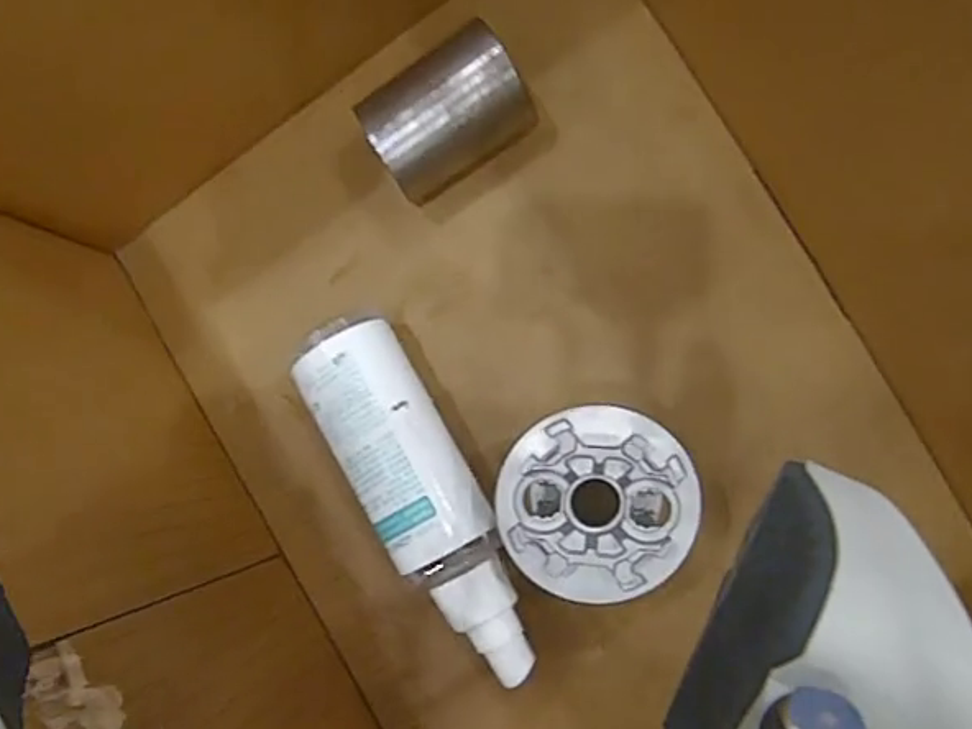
### Work out which of the box and the short metal cylinder is closer to the camera.
the box

### Depth estimate for the white spray bottle, please.
266 mm

### How far should the jaws open to grab the short metal cylinder?
54 mm

### Please determine how far apart the white spray bottle seen at (399,472) and the box seen at (852,151) are.
159 mm

